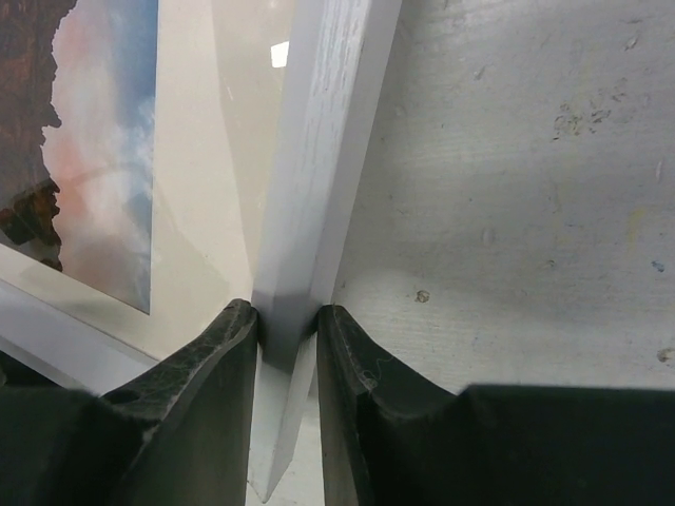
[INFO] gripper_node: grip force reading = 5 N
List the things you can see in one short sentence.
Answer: I can see a framed picture, two dark gripper fingers and a scuffed, pale surface.
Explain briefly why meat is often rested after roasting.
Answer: Resting lets the juices redistribute so the meat stays moist when it's cut.
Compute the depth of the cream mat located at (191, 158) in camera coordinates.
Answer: ~174 mm
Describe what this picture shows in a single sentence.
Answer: Two dark gripper fingers are closed around the white edge of a picture frame above a pale, marked surface.
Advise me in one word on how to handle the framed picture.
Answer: Gently
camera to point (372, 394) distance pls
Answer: ~72 mm
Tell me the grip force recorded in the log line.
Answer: The recorded grip force is 5 N.
